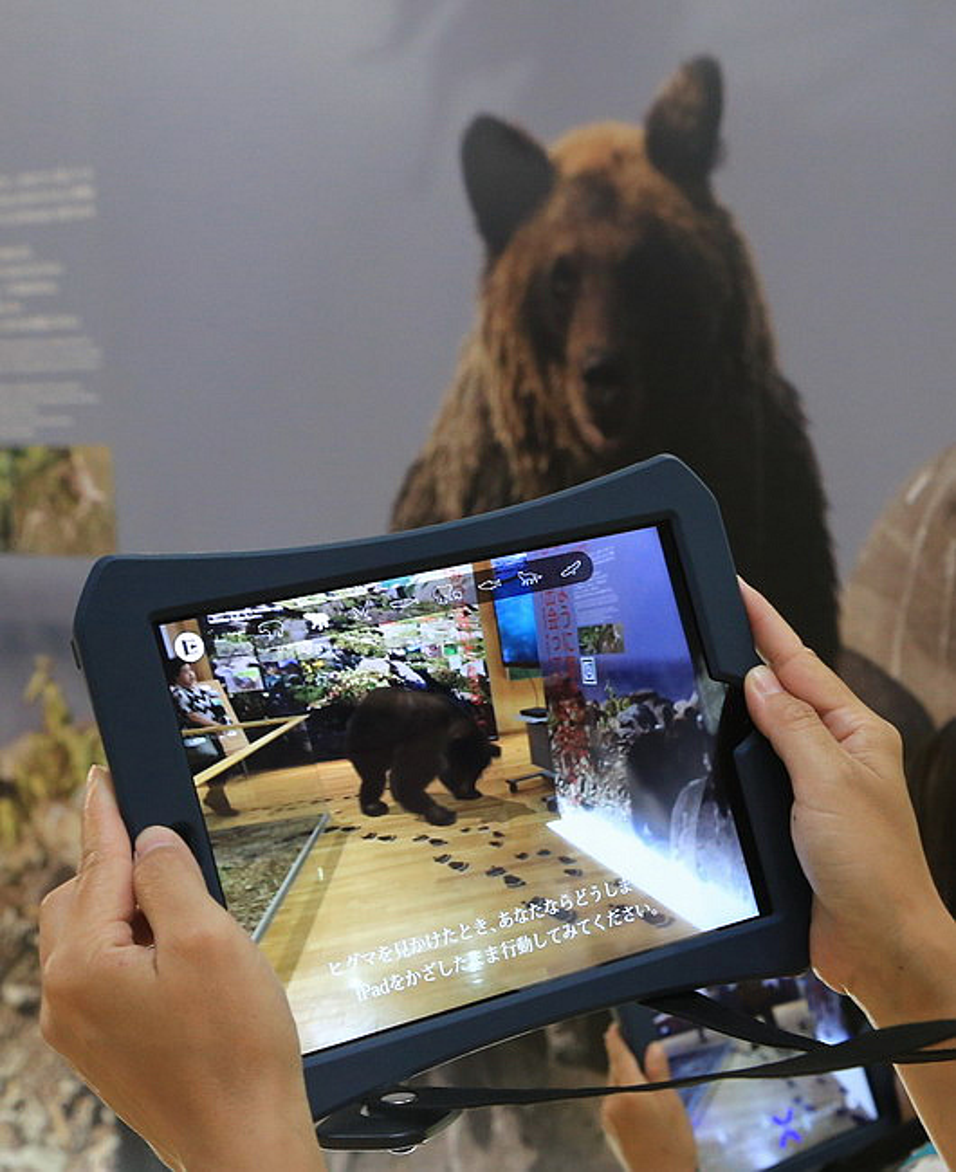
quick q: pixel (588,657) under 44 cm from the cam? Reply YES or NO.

NO

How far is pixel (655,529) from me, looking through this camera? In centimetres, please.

63.8 cm

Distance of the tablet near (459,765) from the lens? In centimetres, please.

62.3 cm

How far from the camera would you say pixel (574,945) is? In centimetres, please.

62.1 cm

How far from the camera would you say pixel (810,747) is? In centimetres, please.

62.0 cm

